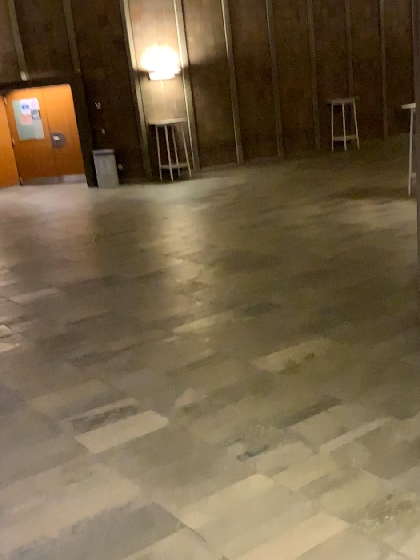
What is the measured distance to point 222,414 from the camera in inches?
145

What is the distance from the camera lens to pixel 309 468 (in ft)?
9.98

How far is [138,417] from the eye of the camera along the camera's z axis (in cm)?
375

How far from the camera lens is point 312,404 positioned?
366 centimetres

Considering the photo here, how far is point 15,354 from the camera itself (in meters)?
4.98

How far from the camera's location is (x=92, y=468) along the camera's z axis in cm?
326

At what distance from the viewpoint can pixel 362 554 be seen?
7.87 feet

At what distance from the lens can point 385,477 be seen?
2.87 metres

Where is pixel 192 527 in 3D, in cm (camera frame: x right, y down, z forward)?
(-7, 96, 270)

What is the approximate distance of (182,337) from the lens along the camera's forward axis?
4.93m

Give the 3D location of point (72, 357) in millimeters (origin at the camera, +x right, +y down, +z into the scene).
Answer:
(-923, 524, 4788)

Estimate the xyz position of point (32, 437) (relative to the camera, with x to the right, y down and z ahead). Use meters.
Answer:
(-0.91, 0.81, 3.64)
